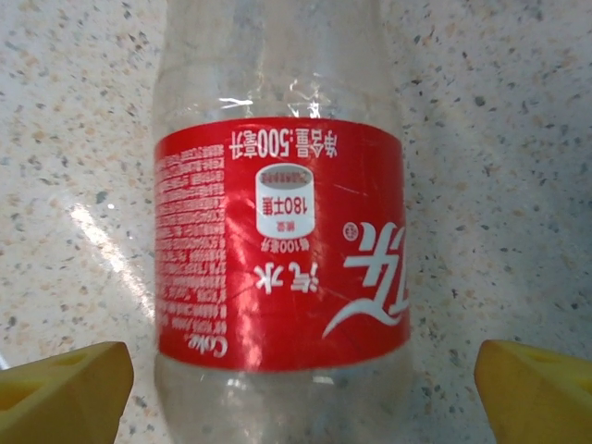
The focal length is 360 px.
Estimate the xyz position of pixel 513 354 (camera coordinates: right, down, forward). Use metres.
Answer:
(0.048, 0.028, 0.079)

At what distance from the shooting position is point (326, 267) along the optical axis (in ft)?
0.218

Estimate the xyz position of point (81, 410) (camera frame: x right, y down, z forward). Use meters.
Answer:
(-0.044, 0.038, 0.073)

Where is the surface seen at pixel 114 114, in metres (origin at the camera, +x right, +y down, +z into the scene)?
(-0.065, -0.040, 0.128)

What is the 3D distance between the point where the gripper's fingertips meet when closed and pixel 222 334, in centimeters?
3.5

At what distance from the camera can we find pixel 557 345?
0.121 meters

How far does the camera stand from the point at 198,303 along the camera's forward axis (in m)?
0.067

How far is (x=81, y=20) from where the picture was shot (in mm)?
130

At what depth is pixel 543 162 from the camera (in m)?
0.123

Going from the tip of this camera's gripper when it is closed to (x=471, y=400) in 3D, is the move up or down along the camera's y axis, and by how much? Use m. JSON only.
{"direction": "down", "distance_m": 0.025}

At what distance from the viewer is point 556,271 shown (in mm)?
122

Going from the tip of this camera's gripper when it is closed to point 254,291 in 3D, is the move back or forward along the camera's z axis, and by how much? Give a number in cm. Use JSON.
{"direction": "back", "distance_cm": 2.8}

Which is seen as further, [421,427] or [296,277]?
[421,427]

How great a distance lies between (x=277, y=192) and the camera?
6.6 cm

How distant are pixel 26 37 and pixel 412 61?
13.9cm

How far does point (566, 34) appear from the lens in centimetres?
12.5

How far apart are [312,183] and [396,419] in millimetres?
92

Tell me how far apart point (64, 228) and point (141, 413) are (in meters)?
0.070

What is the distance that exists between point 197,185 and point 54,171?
9.1cm

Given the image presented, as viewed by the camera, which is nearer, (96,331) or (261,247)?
(261,247)

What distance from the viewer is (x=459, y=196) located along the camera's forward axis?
0.406 feet

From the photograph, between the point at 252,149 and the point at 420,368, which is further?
the point at 420,368

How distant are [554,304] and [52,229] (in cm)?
17.6

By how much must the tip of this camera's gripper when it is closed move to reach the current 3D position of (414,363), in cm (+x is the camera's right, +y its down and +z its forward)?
(3.8, 1.2, 2.9)

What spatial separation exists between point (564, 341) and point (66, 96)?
194 millimetres
